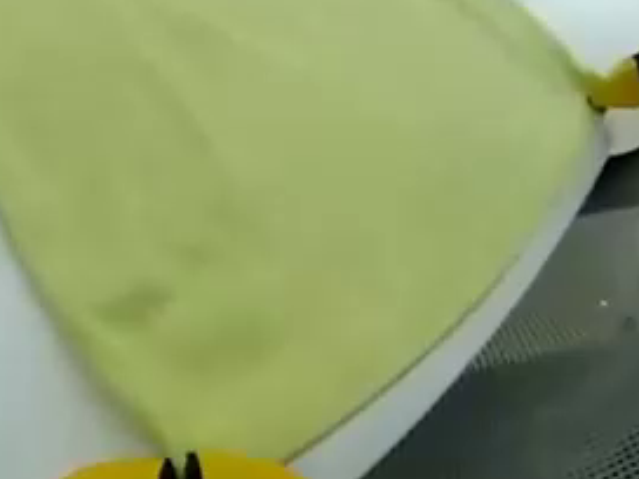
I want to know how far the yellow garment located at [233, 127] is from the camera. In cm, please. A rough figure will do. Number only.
17
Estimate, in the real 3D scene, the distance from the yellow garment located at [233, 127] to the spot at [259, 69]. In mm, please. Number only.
32
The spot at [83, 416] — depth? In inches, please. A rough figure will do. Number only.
5
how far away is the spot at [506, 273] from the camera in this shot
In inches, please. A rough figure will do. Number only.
8
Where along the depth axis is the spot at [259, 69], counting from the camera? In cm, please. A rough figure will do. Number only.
18
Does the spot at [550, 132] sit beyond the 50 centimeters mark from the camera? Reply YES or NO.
NO
